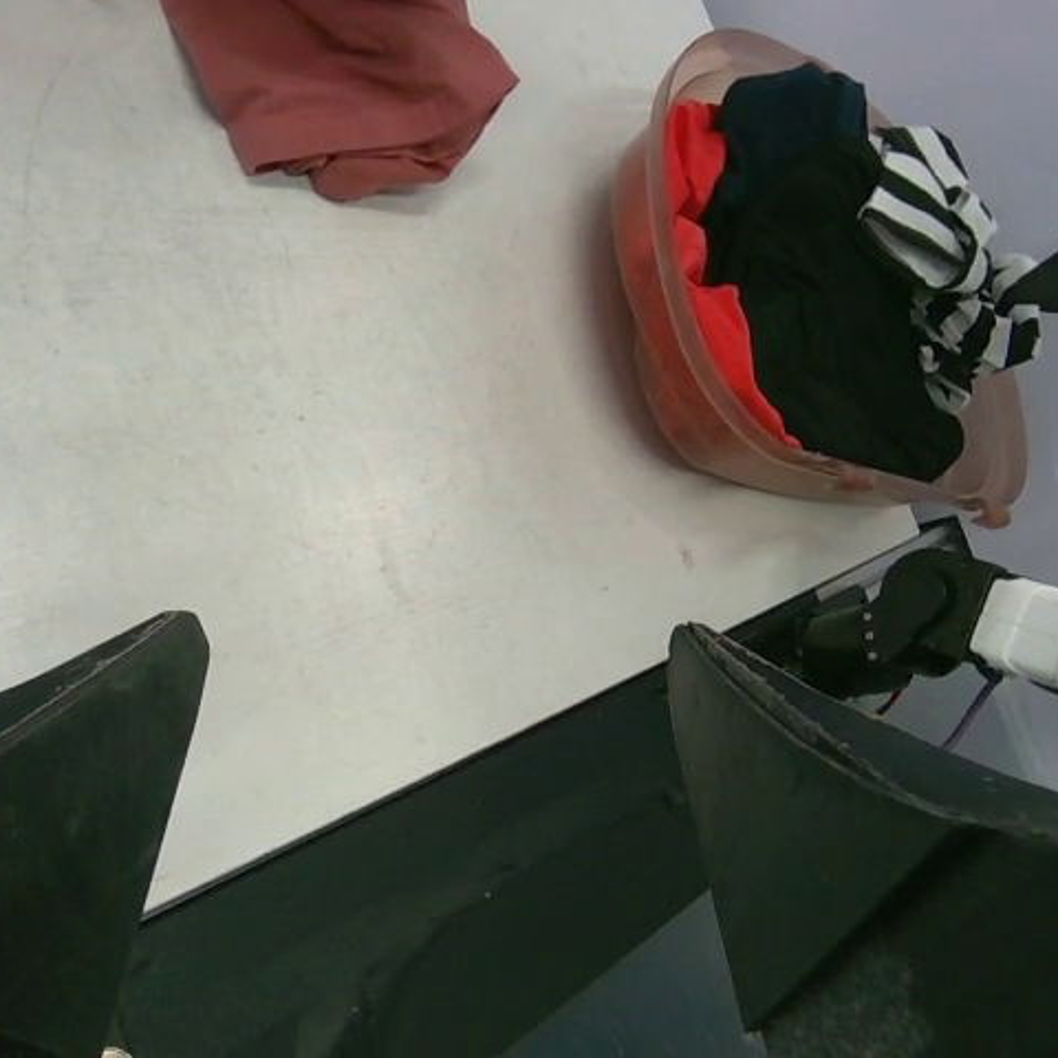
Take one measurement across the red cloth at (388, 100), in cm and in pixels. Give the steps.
True span: about 16.2 cm
Endpoints: (208, 100), (501, 100)
Span in the image = 501 - 208 = 293 px
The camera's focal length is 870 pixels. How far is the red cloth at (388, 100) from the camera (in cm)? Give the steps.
Depth = focal length * true span / span in the image = 870 * 16.2 / 293 = 48.1 cm
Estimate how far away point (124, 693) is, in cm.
11.7
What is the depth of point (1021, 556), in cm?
79.6
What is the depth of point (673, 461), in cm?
61.6
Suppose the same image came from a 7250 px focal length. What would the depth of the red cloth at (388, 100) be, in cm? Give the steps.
Depth = focal length * true span / span in the image = 7250 * 16.2 / 293 = 400.9 cm
